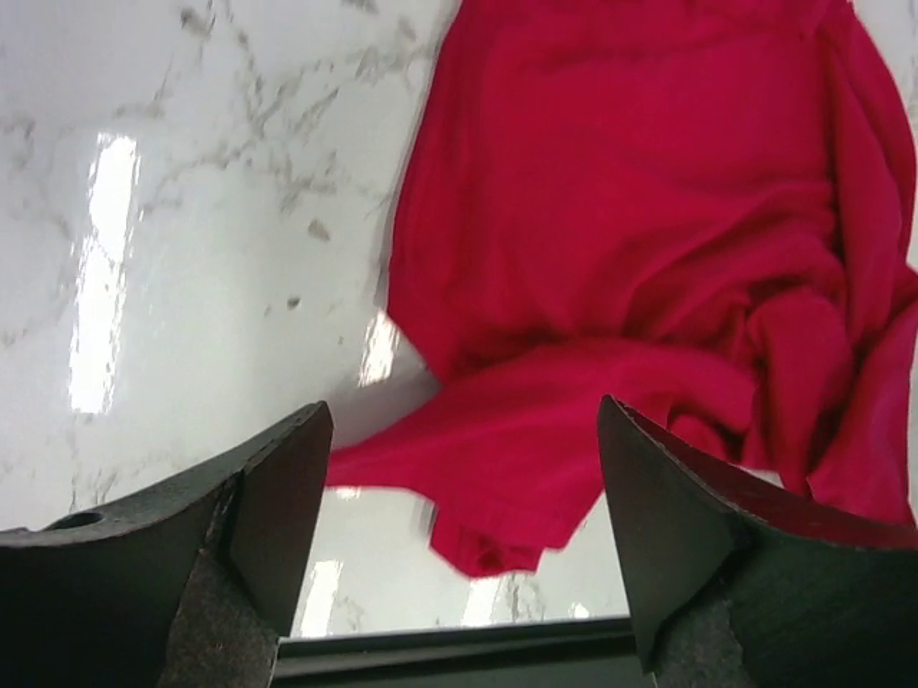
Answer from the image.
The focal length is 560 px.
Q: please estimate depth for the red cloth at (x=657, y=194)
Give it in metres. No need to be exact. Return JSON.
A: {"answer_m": 0.29}
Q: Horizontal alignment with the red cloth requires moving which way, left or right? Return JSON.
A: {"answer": "right"}
